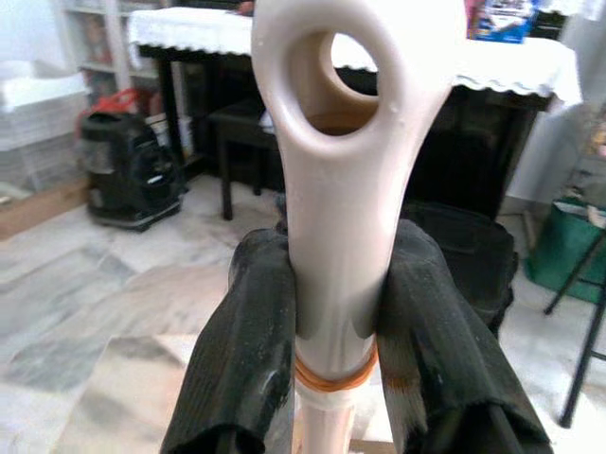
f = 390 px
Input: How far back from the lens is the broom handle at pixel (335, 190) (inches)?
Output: 2.5in
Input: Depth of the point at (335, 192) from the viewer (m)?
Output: 0.064m
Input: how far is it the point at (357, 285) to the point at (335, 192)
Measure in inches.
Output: 0.9in
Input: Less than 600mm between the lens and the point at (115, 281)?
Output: No
